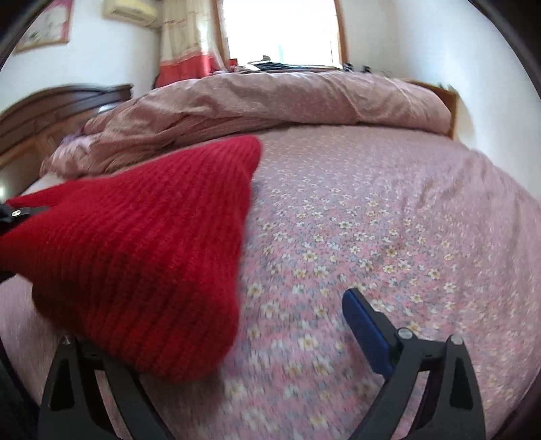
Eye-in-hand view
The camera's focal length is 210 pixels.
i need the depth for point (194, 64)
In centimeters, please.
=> 168.9 cm
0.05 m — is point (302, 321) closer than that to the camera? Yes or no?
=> no
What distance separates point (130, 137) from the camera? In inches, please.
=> 18.1 in
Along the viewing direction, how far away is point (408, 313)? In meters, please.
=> 0.105 m
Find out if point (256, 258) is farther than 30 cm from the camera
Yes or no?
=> no
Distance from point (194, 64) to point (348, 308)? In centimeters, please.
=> 263.4 cm
